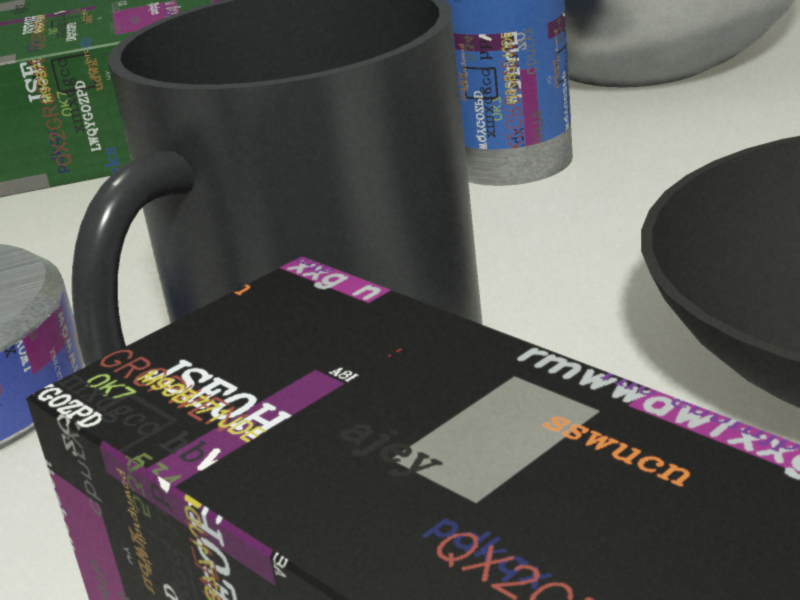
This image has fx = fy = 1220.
**Question:** Say the depth of pixel (426, 164).
**Answer:** The distance from the camera to pixel (426, 164) is 28.7 centimetres.

**Question:** Looking at this photo, what's the depth of pixel (768, 581)?
**Answer:** Measured from the camera, pixel (768, 581) is 15.1 centimetres away.

**Question:** At what distance from the camera does pixel (570, 282) appear?
**Answer:** The camera sees pixel (570, 282) at a depth of 39.3 centimetres.

**Question:** Less than 23 centimetres between the lens and pixel (21, 49)?
**Answer:** No

**Question:** Compute the depth of pixel (602, 573) in camera coordinates.
**Answer:** From the lens, pixel (602, 573) is about 15.6 centimetres away.

**Question:** Find the real distance, not the image one, between pixel (426, 164) and pixel (768, 581).
**Answer:** The distance of pixel (426, 164) from pixel (768, 581) is about 15.6 centimetres.

**Question:** For this image, is the camera closer to pixel (224, 590) or not, when compared with pixel (395, 175)?
**Answer:** Yes

